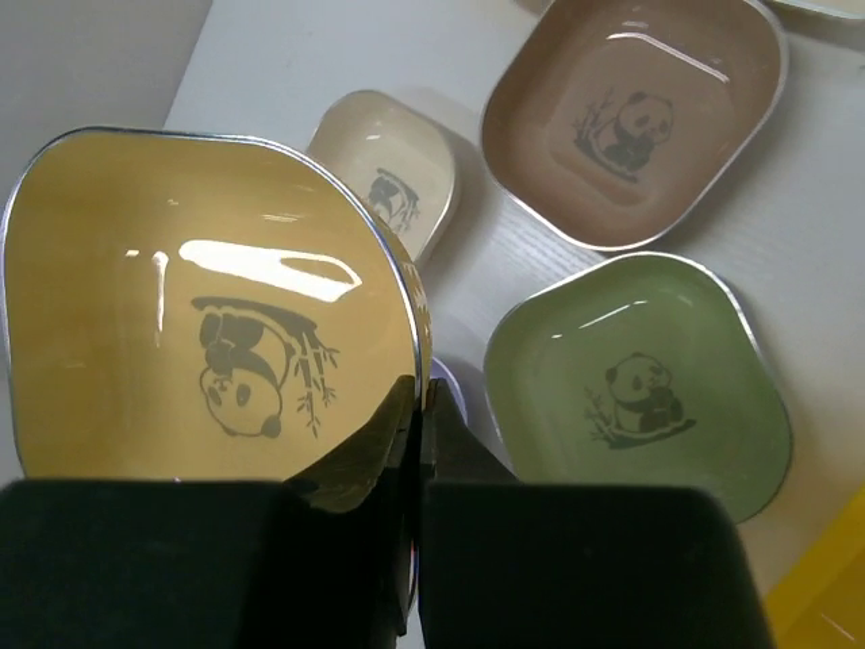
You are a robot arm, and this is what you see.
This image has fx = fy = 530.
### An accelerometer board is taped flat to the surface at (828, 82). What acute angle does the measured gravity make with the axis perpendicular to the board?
0 deg

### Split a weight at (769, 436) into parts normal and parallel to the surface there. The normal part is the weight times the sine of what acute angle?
43 deg

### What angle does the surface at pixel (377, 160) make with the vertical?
89 deg

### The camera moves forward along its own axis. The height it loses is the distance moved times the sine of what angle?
57 deg

